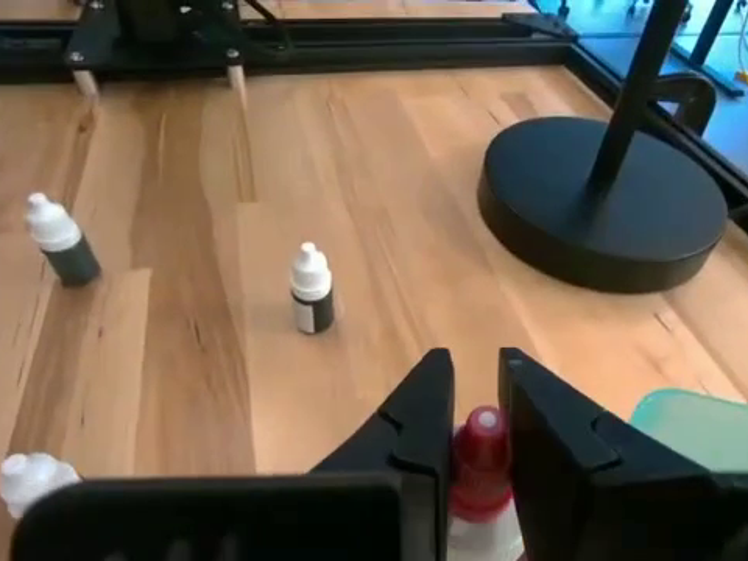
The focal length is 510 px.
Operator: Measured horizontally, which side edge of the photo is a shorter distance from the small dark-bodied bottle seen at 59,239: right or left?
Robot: left
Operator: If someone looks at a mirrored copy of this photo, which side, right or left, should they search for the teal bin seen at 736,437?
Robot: left
